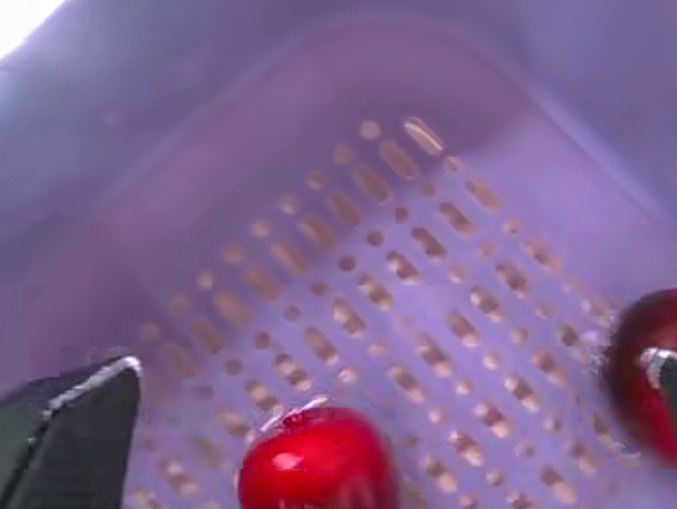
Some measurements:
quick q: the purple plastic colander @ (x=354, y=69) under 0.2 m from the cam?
yes
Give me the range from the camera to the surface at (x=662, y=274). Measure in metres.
roughly 0.147 m
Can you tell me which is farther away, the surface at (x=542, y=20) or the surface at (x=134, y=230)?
the surface at (x=134, y=230)
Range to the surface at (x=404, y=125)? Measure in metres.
roughly 0.158 m
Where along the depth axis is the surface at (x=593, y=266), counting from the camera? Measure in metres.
roughly 0.151 m
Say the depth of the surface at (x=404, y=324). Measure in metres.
roughly 0.151 m
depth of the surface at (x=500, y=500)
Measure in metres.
roughly 0.143 m
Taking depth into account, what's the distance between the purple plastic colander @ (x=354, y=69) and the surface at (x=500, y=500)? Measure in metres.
roughly 0.091 m
